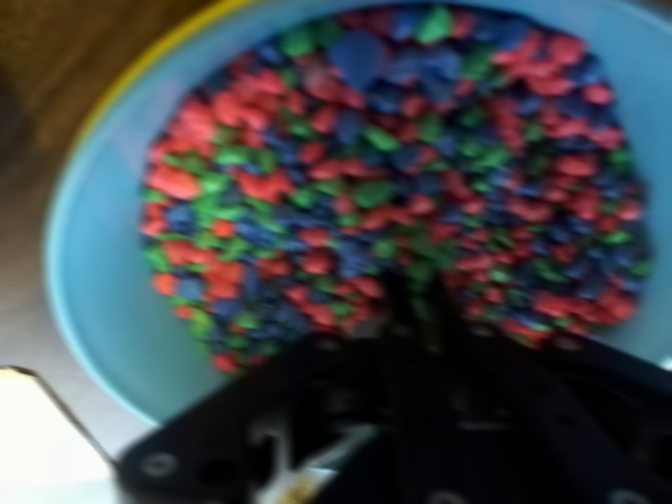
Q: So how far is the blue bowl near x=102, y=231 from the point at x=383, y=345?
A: 7.4 centimetres
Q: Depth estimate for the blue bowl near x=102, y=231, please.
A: 12.6 centimetres
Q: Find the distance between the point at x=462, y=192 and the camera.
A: 14.4 centimetres
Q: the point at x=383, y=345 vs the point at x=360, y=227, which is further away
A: The point at x=360, y=227
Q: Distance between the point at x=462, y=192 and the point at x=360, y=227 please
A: 3.0 centimetres
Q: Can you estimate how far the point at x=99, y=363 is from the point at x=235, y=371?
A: 5.5 centimetres
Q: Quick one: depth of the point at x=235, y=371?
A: 18.6 centimetres
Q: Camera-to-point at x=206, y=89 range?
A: 11.3 centimetres
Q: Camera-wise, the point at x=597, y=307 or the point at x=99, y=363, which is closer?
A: The point at x=99, y=363
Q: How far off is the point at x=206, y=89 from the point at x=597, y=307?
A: 13.5 centimetres
